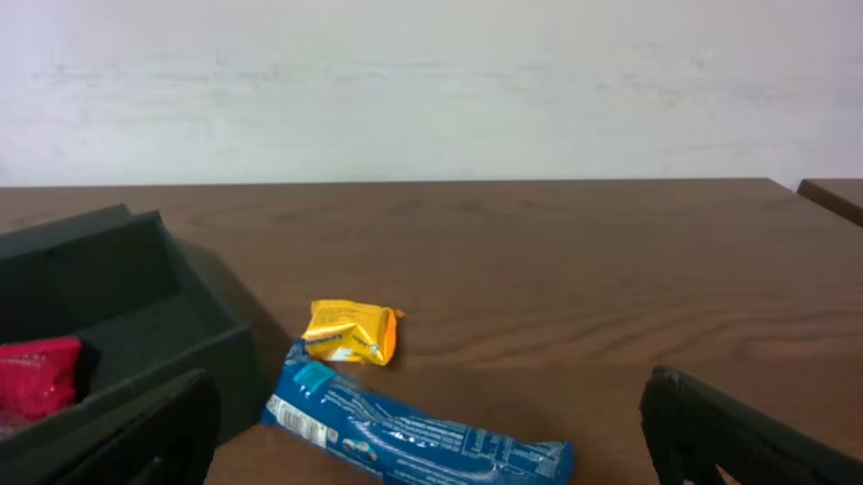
(1) In the wrist camera image, does the gripper need to move up or down to point straight at the blue packet at x=411, y=449? Tell me briefly.
Solution: Move the hand down.
(2) How far forward must the end effector still travel before its fingertips draw level with the blue packet at x=411, y=449? Roughly is fine. Tell me briefly.
Solution: About 9 cm along the axis.
(3) Relative to the gripper, how far over to the left or right is the yellow packet at x=348, y=336? Roughly is fine. Tell me briefly.
Solution: About 6 cm to the left, I think.
(4) What is the remaining forward travel for the fingers to reach the yellow packet at x=348, y=336? Roughly is fine. Tell me briefly.
Solution: 18 cm more.
